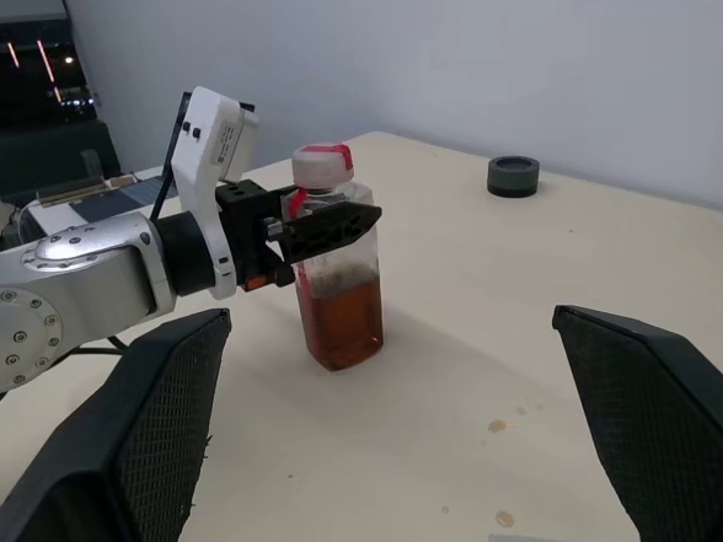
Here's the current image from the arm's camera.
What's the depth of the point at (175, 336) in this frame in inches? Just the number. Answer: 3.1
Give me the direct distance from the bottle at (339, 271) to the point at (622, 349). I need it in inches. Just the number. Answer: 9.5
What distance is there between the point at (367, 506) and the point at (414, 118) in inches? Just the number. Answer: 25.9
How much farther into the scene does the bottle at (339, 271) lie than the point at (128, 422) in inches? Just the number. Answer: 10.0
